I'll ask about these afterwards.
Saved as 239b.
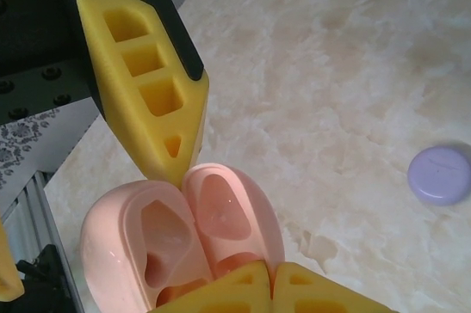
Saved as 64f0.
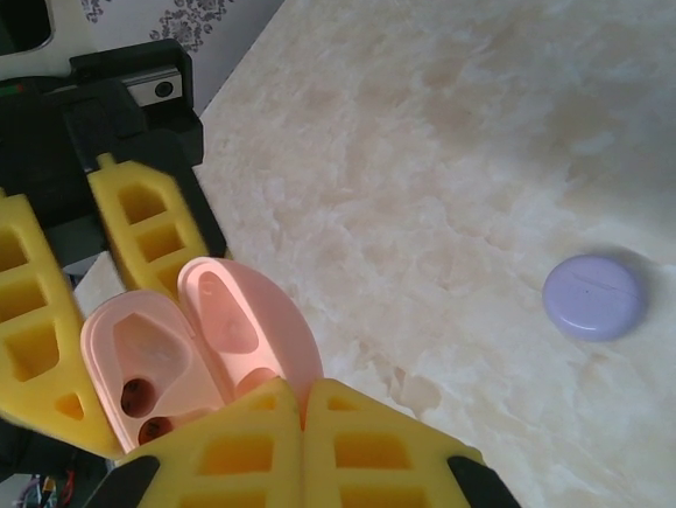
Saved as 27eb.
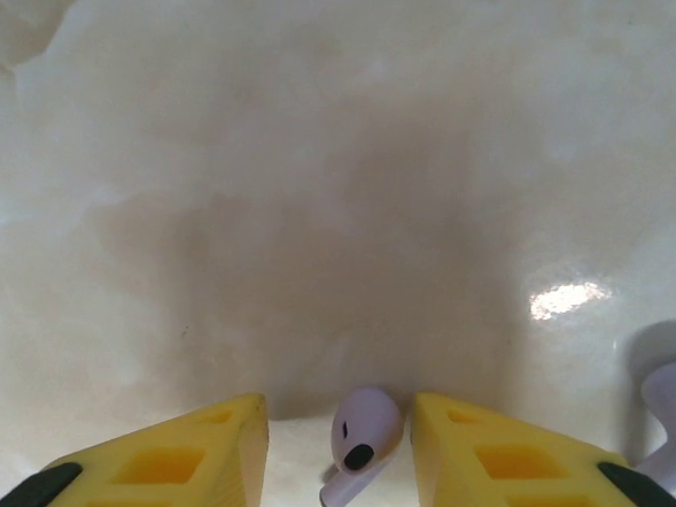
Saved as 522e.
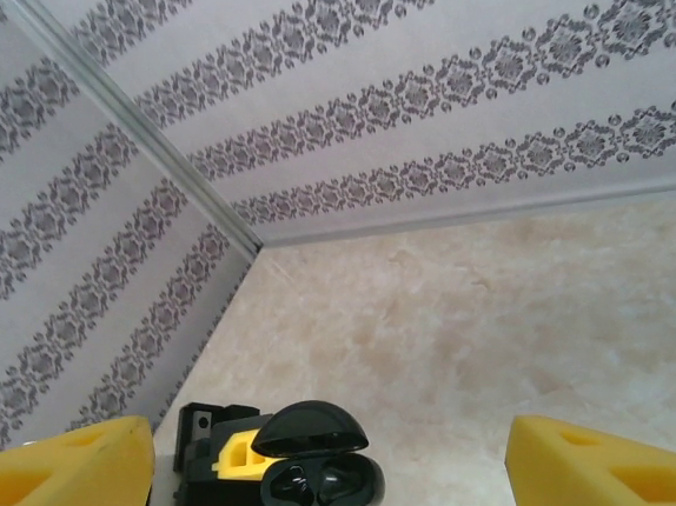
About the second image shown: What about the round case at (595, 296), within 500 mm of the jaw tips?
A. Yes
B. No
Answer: A
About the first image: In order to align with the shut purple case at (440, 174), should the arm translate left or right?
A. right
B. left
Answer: A
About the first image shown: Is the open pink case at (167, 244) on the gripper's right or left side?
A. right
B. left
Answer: B
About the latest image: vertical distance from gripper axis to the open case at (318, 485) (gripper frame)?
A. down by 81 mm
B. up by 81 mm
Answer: A
